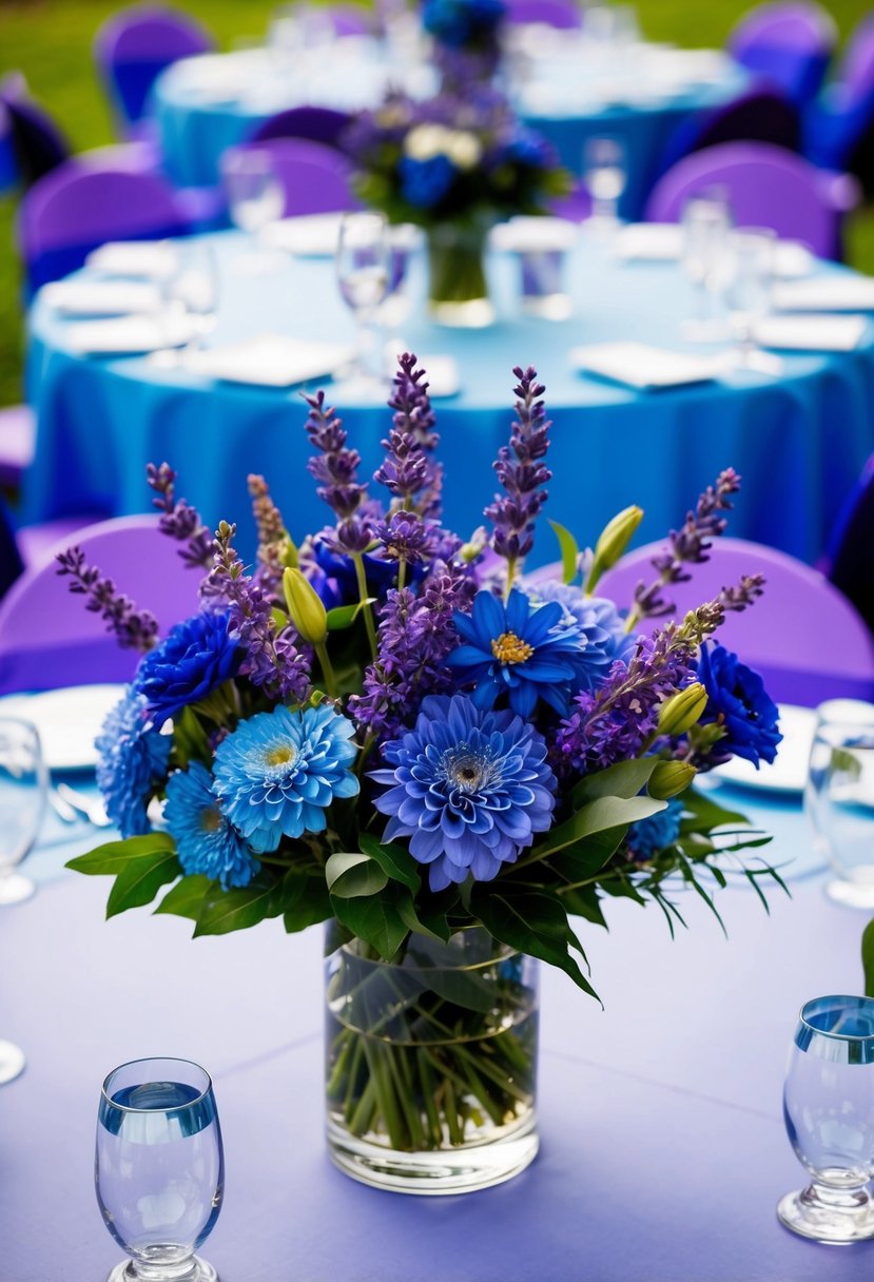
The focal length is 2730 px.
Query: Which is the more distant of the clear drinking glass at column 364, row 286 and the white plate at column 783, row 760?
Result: clear drinking glass
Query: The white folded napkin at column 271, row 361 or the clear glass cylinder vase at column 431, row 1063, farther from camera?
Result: white folded napkin
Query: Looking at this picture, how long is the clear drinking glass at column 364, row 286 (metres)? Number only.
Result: 0.2
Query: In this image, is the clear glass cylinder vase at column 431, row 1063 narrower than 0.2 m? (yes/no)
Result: Yes.
